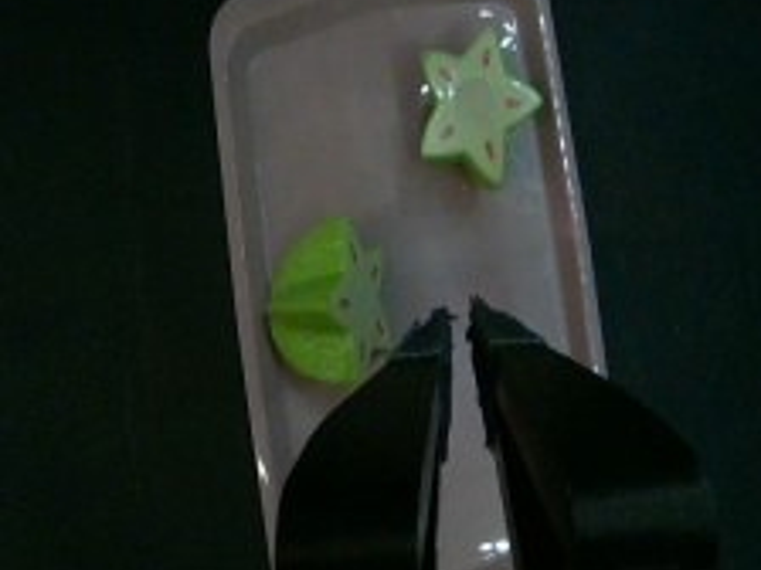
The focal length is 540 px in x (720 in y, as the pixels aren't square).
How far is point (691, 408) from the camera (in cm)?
23.3
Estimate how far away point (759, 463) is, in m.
0.233
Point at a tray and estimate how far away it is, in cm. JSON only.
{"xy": [317, 72], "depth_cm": 23.3}
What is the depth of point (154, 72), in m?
0.232
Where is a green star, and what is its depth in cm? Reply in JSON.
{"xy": [477, 103], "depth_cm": 20.6}
